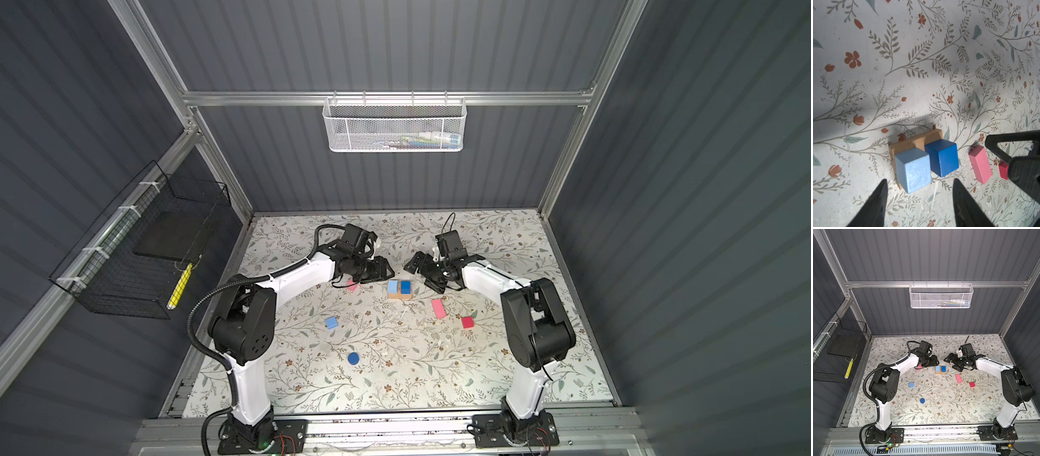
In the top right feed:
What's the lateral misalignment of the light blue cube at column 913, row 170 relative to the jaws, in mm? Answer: 5 millimeters left.
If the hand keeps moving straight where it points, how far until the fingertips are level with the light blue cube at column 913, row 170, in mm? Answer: 29 millimeters.
